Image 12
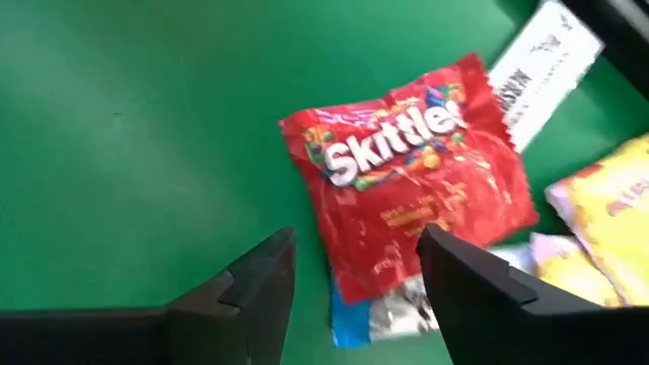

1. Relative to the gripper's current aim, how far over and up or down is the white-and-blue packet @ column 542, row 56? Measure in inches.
Move 3.1in to the right and 2.3in up to align with the white-and-blue packet @ column 542, row 56.
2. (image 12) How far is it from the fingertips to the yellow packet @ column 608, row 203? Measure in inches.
Distance is 4.3in.
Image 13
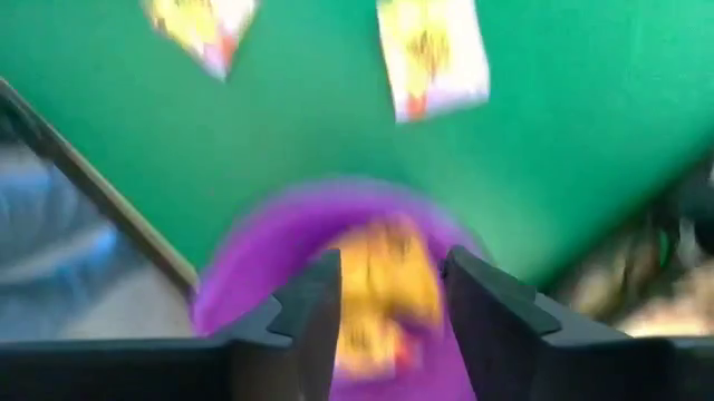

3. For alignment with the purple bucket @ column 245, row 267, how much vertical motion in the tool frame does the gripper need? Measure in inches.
The purple bucket @ column 245, row 267 is 2.5in down.
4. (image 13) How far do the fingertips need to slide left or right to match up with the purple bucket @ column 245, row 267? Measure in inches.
My estimate is 3.3in to the left.
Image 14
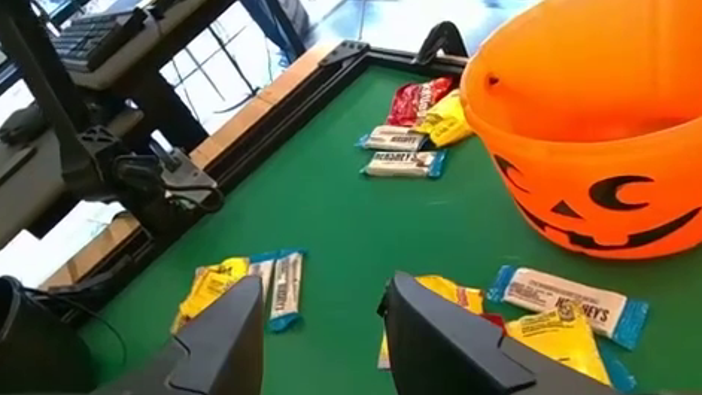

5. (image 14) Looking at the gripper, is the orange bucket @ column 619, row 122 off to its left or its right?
Right, that's it.
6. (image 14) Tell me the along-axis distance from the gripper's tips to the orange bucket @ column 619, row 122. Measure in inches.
11.4in forward.
